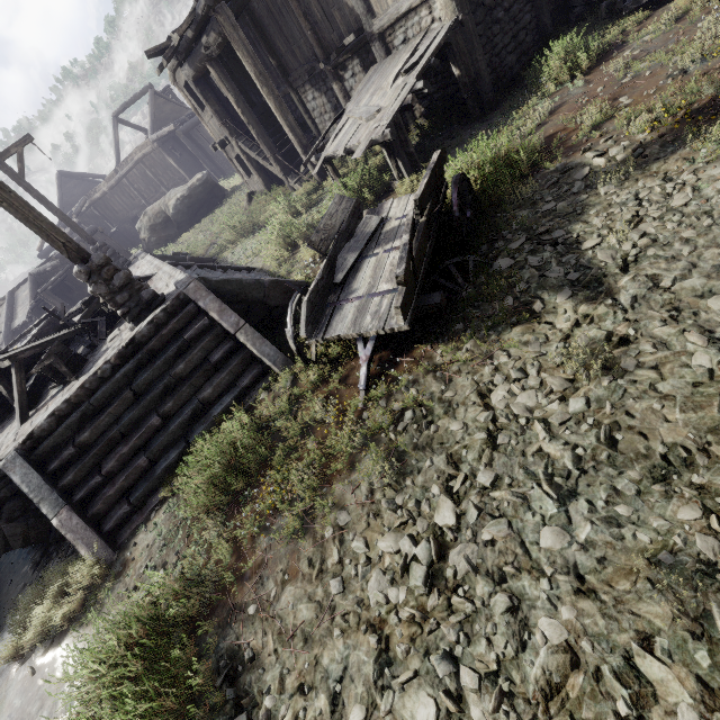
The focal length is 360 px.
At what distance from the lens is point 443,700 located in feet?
7.36

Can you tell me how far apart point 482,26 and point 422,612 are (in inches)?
426

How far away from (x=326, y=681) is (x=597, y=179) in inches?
239

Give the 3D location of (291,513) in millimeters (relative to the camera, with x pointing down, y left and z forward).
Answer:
(1649, 731, 3865)

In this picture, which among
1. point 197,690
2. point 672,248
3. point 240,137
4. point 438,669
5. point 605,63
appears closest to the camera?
point 438,669

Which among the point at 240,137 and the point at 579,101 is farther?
the point at 240,137

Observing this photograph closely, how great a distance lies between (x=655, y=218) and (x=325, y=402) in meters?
4.20

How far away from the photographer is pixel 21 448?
5441 millimetres

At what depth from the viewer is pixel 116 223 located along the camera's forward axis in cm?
3278

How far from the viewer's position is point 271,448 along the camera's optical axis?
466 cm

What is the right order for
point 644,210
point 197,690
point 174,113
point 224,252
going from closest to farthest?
point 197,690 → point 644,210 → point 224,252 → point 174,113

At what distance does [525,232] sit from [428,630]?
4588 mm

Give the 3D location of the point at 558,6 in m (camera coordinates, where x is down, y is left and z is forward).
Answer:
(-8.98, -5.04, 9.13)

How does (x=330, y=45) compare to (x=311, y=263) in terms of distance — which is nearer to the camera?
(x=311, y=263)

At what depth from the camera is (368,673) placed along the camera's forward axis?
2570mm

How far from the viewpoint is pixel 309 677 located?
275 centimetres

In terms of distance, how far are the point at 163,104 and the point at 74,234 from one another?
48.3 ft

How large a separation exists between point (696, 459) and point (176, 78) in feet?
62.8

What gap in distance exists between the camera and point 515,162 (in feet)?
20.1

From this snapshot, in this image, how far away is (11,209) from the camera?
17.3 feet

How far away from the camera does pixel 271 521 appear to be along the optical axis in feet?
13.0

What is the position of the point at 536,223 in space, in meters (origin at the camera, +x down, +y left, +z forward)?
(-1.82, -2.35, 4.80)

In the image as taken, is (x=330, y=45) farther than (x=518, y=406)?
Yes
